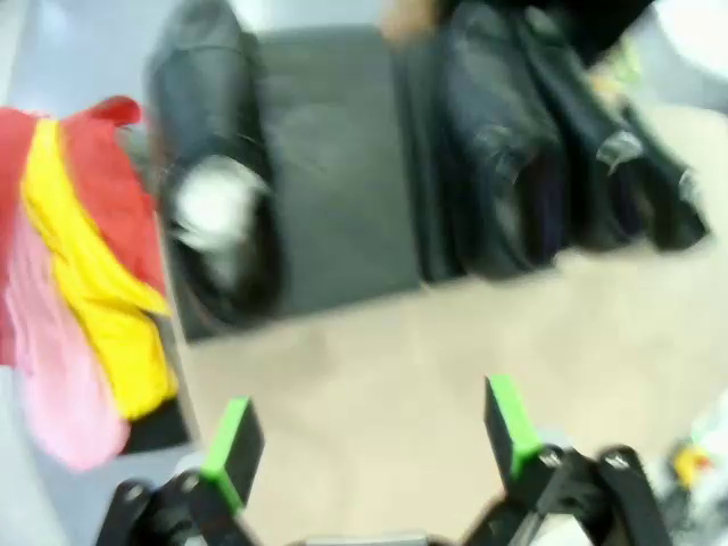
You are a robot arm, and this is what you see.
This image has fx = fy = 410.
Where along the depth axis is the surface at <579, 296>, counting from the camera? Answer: 483 mm
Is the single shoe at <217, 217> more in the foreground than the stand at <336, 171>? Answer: yes
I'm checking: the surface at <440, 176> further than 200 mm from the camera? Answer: yes
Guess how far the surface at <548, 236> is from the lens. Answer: 305 mm
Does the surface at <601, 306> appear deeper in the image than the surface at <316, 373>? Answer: yes
